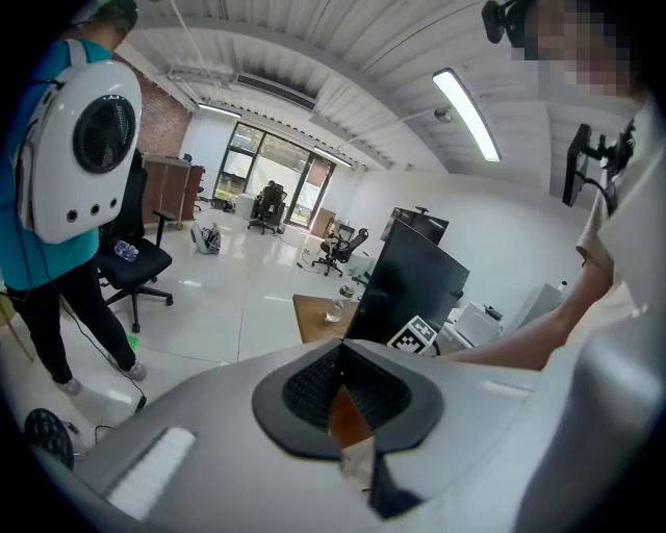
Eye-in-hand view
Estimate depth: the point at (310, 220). The camera is 550 cm from the point at (310, 220).
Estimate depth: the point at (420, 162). The camera is 290 cm from the point at (420, 162).
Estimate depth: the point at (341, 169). The camera is 490 cm from the point at (341, 169).
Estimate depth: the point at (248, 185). The camera is 433 cm from the point at (248, 185).
